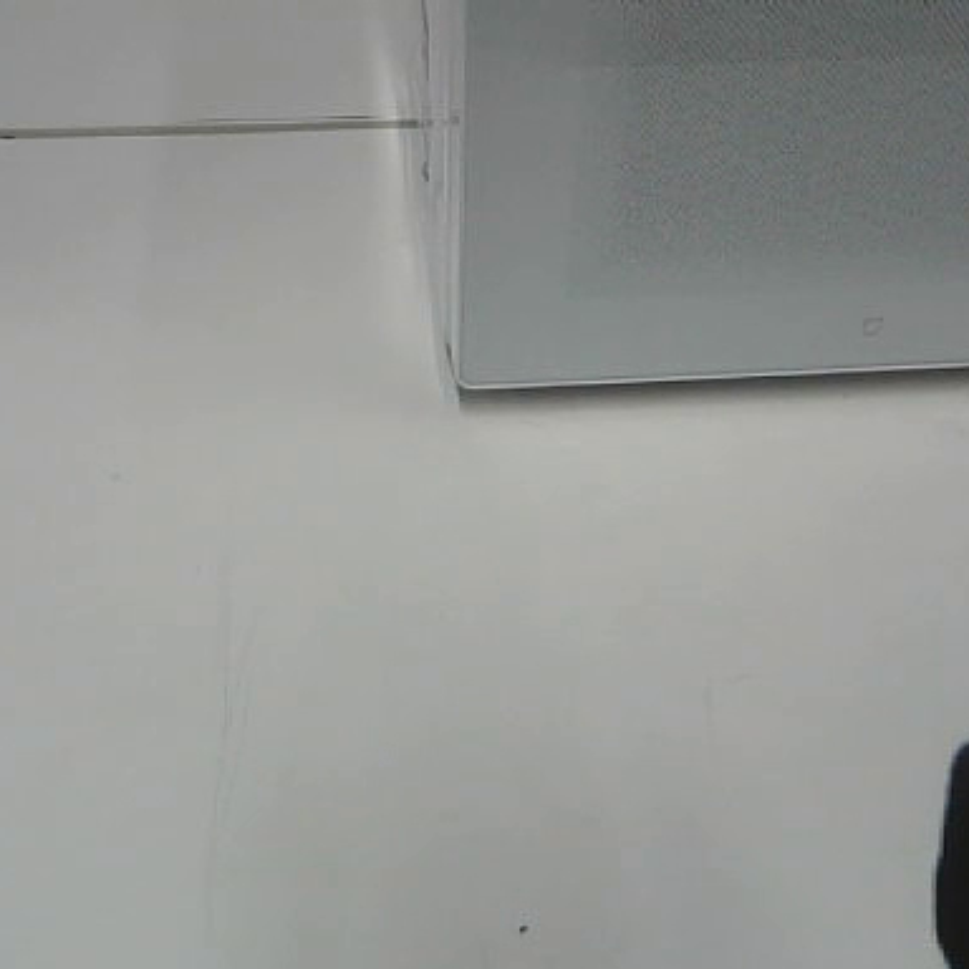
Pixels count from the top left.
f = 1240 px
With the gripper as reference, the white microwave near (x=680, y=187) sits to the right.
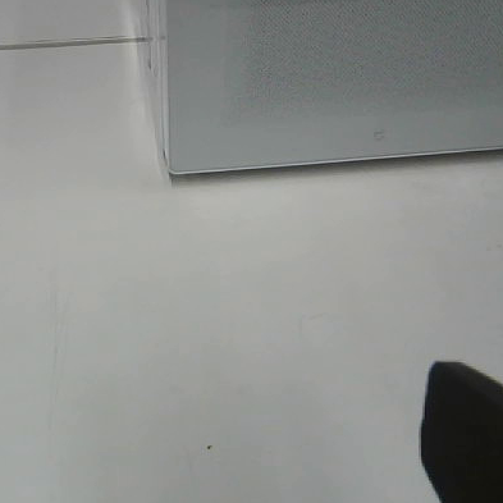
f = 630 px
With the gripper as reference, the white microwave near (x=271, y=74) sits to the right.
